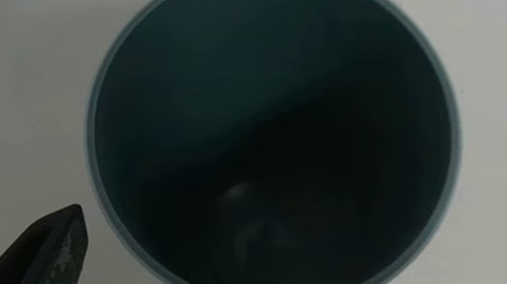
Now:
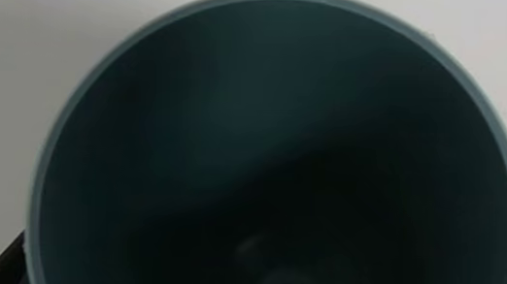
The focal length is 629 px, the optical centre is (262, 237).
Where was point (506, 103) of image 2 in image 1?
[463, 84]
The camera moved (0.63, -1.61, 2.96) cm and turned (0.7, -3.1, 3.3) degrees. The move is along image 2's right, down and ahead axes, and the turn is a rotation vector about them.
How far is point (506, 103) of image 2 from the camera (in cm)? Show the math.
Same point in image 1: (463, 84)
Lens distortion: small
Without the rotation = (463, 84) rotated by (-0.7, 3.1, -3.3) degrees = (491, 77)
Parallax in y = 77 - 103 = -26 px
Pixels from centre = 77 - 237 = -160 px
Depth = (focal length × move down - pixels from centre × move ahead) / parallax = (629 × (-1.61) - (-160) × 2.96) / (-26) = (-1012.69 - (-473.6)) / (-26) = -539.09 / (-26) = 20.7 cm
